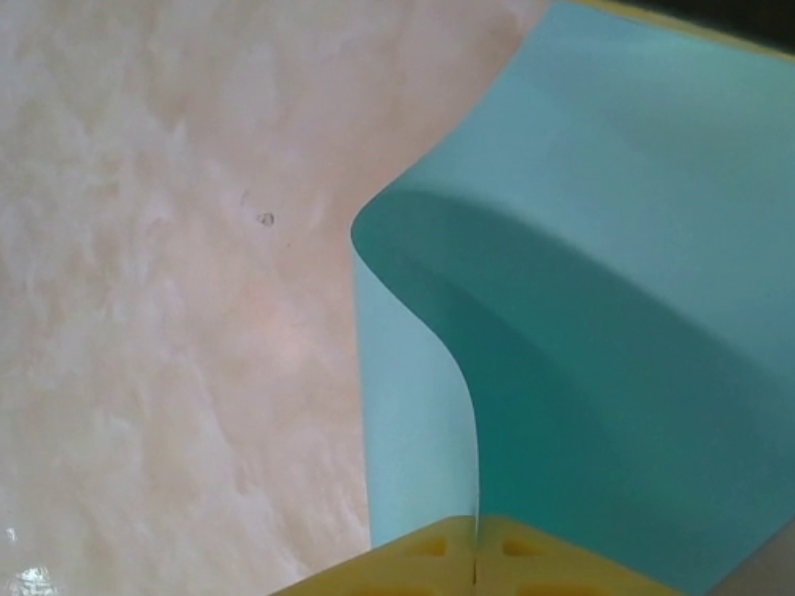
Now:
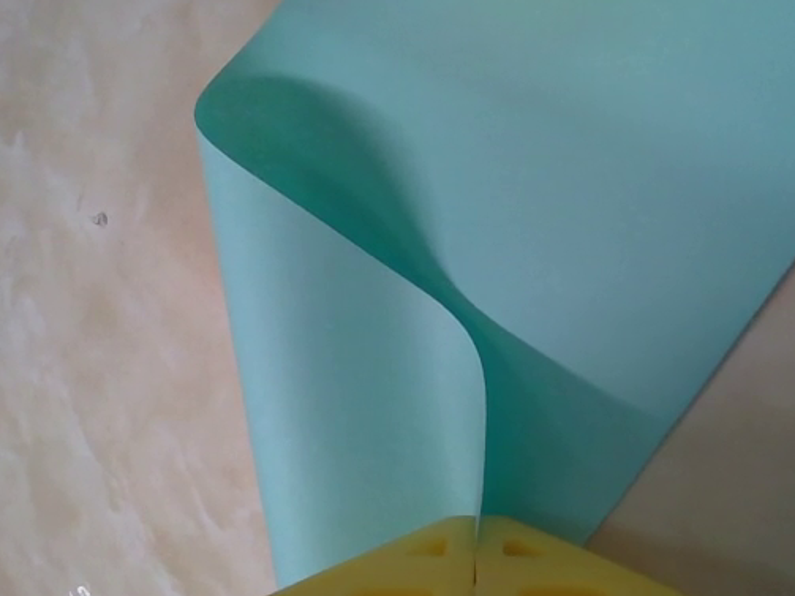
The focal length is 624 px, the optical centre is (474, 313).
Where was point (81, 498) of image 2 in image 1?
[203, 476]
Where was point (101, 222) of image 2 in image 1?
[267, 221]
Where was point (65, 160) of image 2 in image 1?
[232, 156]
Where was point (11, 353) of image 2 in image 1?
[140, 326]
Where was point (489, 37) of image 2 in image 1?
[717, 137]
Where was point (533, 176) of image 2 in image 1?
[744, 265]
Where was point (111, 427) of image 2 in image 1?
[249, 415]
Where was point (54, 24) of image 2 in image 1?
[239, 27]
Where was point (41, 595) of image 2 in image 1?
[141, 561]
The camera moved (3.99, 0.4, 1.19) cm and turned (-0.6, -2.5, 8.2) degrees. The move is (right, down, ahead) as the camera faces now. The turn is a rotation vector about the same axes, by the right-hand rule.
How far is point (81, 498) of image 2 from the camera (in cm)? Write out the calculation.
In image 1: (203, 476)
Lens distortion: small
Corrected for the turn = (203, 476) rotated by (0.6, 2.5, -8.2) degrees = (260, 501)
Shift in x = 260 - 81 = 179 px
Pixels from centre = 260 - 474 = -214 px
Depth = (focal length * move right - pixels from centre * move ahead) / shift = (624 * 3.99 - (-214) * 1.19) / 179 = (2489.76 - (-254.66)) / 179 = 2744.42 / 179 = 15.3 cm
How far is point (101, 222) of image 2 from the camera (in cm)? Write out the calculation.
In image 1: (267, 221)
Lens distortion: small
Corrected for the turn = (267, 221) rotated by (0.6, 2.5, -8.2) degrees = (285, 244)
Shift in x = 285 - 101 = 184 px
Pixels from centre = 285 - 474 = -189 px
Depth = (focal length * move right - pixels from centre * move ahead) / shift = (624 * 3.99 - (-189) * 1.19) / 184 = (2489.76 - (-224.91)) / 184 = 2714.67 / 184 = 14.8 cm
